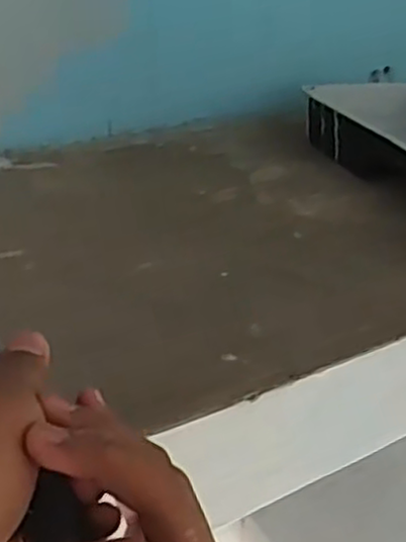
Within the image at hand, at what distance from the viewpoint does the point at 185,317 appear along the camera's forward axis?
1.509ft

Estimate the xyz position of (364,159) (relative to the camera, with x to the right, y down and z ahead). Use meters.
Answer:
(0.149, -0.103, 0.662)

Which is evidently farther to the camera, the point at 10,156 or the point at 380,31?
the point at 380,31

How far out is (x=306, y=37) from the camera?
83.8 centimetres

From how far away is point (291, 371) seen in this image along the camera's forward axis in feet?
1.35

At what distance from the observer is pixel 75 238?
56.3cm

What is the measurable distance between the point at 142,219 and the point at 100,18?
0.22 meters

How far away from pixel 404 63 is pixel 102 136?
0.40 metres

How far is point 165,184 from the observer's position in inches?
25.81

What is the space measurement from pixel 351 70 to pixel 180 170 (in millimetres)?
310

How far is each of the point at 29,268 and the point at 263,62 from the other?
0.42 meters

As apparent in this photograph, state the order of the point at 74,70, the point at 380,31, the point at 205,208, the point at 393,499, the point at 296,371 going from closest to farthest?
the point at 296,371, the point at 205,208, the point at 74,70, the point at 380,31, the point at 393,499

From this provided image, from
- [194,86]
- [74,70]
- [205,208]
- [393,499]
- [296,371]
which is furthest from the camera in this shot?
[393,499]

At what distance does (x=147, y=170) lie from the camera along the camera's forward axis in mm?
684

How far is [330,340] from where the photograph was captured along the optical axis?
0.44 m

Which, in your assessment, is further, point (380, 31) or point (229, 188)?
point (380, 31)

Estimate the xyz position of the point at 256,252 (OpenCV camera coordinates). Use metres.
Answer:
(0.041, -0.014, 0.553)

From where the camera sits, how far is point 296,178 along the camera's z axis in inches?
26.67

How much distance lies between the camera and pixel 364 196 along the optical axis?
630mm

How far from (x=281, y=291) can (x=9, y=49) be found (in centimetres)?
33.8

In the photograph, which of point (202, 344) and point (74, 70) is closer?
point (202, 344)

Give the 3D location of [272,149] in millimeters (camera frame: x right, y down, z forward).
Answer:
(71, -125, 744)

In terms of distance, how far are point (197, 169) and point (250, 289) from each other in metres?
0.22
